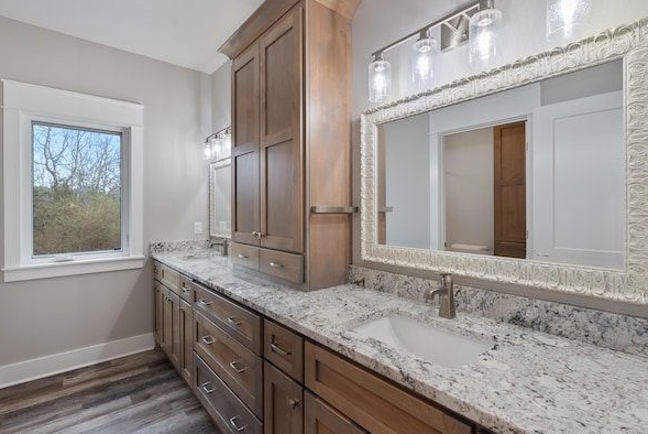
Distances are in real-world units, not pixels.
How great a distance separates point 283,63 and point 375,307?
131 cm

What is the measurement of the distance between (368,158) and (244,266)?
1038mm

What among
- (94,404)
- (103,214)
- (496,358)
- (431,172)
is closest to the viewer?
(496,358)

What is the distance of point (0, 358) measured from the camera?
2.31 metres

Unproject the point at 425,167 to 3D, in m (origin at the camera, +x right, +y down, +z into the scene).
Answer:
(0.46, -0.22, 1.44)

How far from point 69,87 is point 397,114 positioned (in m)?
2.70

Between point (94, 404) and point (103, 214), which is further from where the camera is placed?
point (103, 214)

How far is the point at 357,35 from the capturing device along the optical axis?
170cm

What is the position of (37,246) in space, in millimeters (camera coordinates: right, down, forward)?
(-2296, 233, 2506)

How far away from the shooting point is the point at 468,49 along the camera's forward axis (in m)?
1.23

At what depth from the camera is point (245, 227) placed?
6.57 feet

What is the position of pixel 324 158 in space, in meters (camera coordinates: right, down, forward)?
(0.00, -0.30, 1.62)

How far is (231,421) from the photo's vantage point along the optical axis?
1609mm

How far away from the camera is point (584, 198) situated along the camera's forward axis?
991 millimetres

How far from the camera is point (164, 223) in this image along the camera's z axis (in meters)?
3.01

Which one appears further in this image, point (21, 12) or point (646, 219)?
point (21, 12)

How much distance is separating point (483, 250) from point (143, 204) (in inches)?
111

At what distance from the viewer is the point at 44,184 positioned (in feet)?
8.25

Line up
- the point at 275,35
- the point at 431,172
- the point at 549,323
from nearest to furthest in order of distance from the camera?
the point at 549,323, the point at 431,172, the point at 275,35

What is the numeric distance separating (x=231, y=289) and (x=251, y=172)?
714 millimetres

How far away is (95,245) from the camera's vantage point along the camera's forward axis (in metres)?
2.76

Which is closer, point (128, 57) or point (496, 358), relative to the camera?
point (496, 358)

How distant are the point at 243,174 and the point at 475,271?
1435mm
